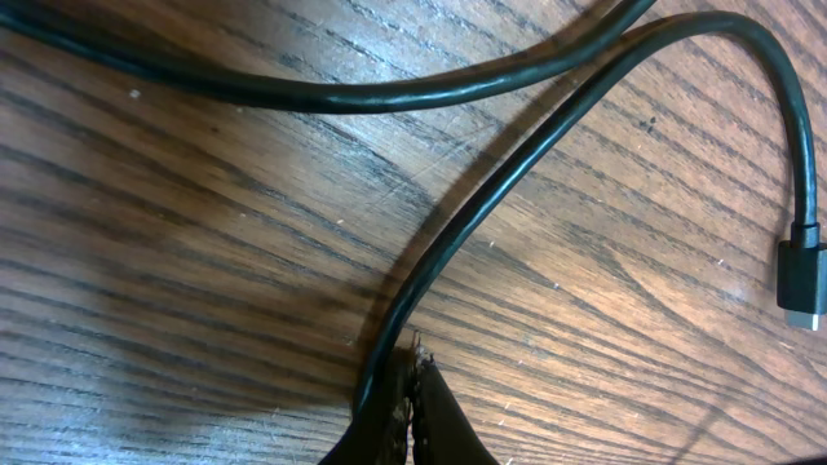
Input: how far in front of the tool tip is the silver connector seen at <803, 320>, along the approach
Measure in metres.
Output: 0.043 metres
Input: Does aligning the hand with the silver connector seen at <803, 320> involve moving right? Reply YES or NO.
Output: YES
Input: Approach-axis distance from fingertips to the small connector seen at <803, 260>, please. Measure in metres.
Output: 0.045 metres
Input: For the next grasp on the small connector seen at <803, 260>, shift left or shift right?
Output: right
